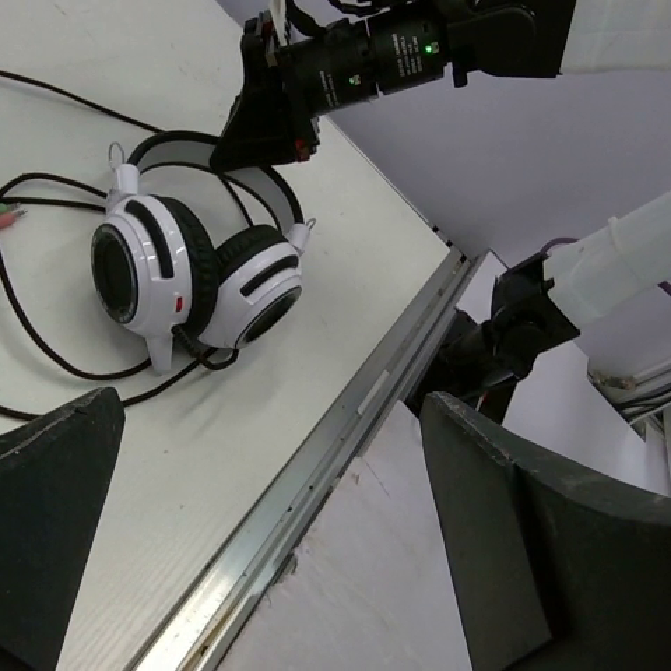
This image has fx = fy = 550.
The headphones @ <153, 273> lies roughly 20.1 cm from the fingertips.
